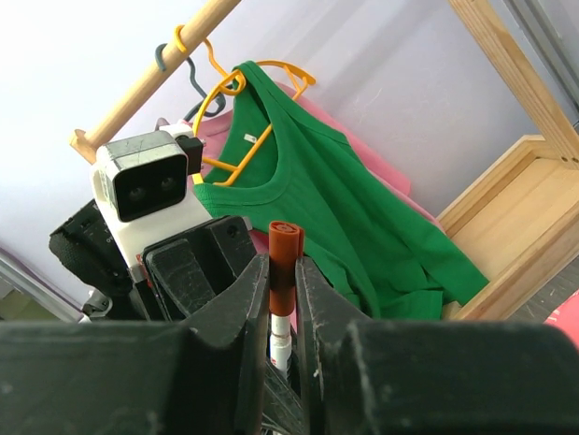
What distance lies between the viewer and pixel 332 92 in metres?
0.684

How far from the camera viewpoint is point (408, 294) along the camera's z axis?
1.965 feet

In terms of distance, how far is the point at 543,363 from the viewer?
0.032 meters

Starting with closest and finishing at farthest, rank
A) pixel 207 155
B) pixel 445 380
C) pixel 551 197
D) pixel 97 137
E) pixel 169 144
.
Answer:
1. pixel 445 380
2. pixel 169 144
3. pixel 207 155
4. pixel 97 137
5. pixel 551 197

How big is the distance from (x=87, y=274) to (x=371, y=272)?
17.48 inches

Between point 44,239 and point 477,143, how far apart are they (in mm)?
862

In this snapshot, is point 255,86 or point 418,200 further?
point 418,200

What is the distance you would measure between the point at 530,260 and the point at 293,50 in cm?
50.6

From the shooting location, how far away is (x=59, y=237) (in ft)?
0.828

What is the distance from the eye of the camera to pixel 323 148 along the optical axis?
55.9 cm

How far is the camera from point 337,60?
67.1 centimetres

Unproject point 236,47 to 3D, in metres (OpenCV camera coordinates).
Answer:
(-0.093, -0.301, 0.647)

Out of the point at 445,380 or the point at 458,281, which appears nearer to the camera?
the point at 445,380

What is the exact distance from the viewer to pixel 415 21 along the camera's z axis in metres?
0.667

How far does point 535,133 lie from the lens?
0.745m

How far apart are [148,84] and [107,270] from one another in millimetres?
300

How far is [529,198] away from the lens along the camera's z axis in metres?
0.626

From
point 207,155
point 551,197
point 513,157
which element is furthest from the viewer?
point 513,157

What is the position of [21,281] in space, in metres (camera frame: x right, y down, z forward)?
(-0.490, 0.116, 0.660)

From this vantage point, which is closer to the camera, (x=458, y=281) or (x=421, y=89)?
(x=458, y=281)

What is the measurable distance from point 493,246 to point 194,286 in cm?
57.1

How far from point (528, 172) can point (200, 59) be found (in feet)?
2.033

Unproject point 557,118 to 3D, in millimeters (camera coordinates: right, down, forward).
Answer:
(402, -149, 547)
